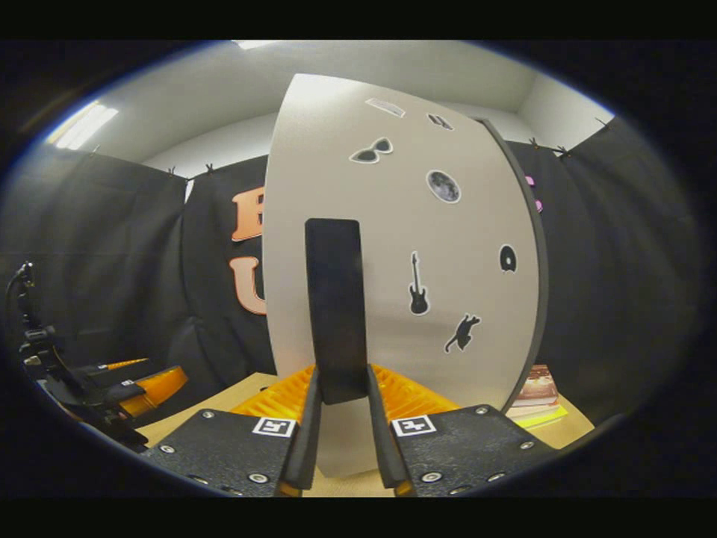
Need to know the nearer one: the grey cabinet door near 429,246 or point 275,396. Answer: point 275,396
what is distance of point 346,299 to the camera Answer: 13.4 centimetres
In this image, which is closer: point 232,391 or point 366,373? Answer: point 366,373
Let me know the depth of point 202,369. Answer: 83.8 centimetres
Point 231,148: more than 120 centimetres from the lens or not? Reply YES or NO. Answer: YES
